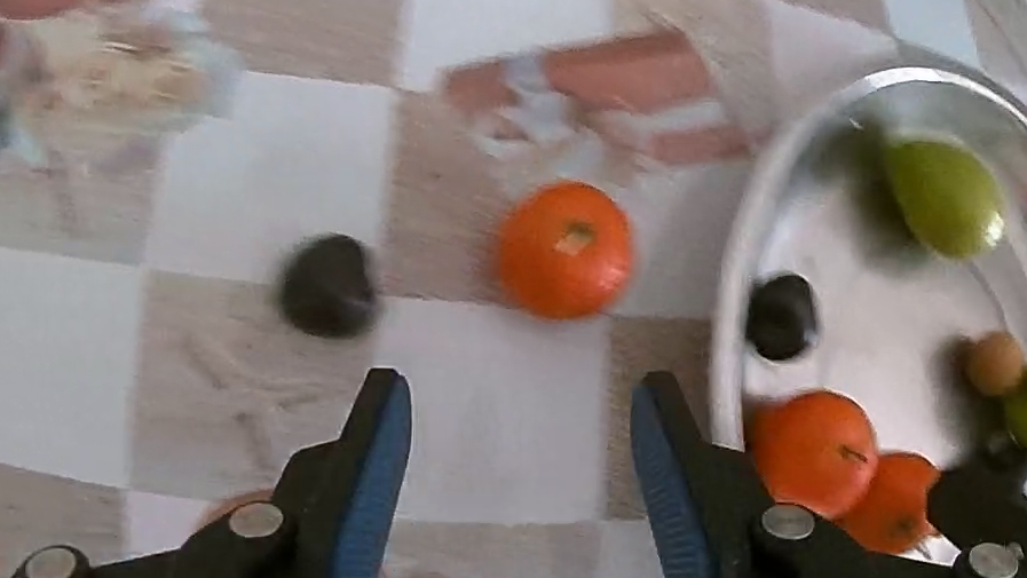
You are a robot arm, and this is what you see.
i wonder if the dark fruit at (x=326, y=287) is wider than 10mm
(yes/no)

Yes.

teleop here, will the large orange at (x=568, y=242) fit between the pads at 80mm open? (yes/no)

Yes.

